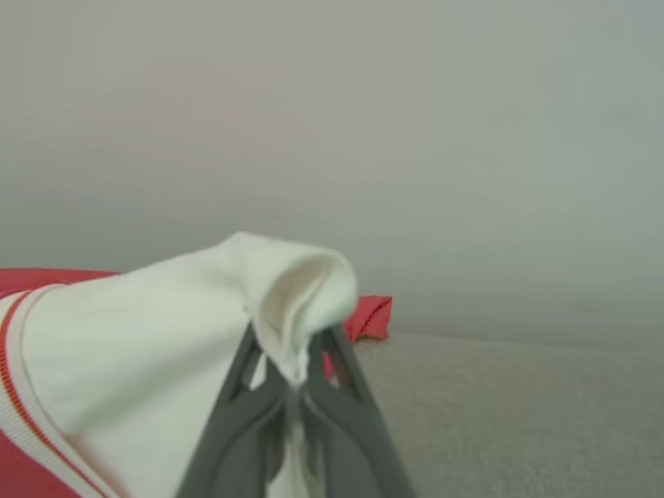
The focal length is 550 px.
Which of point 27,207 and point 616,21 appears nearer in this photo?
point 616,21

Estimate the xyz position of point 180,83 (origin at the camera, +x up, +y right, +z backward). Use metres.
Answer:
(0.115, -0.105, -0.374)

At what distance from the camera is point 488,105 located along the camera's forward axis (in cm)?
37.5

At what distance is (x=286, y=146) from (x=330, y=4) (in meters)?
0.10

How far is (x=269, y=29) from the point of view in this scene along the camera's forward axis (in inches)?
13.73

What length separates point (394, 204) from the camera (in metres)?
0.43

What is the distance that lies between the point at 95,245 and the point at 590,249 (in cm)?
41.9

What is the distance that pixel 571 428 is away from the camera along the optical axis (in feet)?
0.85

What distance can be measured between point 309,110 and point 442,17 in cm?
10.1

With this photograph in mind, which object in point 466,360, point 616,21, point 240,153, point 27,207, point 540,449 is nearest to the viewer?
point 540,449

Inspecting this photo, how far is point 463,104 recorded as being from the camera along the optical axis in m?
0.38

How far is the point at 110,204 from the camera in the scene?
0.44 m

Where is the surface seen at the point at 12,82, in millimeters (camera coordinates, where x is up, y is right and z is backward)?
(122, -231, -378)

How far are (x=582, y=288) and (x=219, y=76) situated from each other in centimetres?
34.2

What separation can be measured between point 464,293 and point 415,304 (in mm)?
43

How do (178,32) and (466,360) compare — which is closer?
(466,360)

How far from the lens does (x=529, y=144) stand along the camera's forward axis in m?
0.39

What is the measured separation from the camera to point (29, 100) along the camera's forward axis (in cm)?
38.6

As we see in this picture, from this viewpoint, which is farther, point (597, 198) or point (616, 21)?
point (597, 198)

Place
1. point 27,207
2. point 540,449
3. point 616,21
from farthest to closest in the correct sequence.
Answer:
point 27,207, point 616,21, point 540,449

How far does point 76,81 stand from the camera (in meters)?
0.37

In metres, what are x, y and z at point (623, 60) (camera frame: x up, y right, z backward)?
(0.116, 0.179, -0.353)

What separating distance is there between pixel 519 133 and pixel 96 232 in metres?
0.35
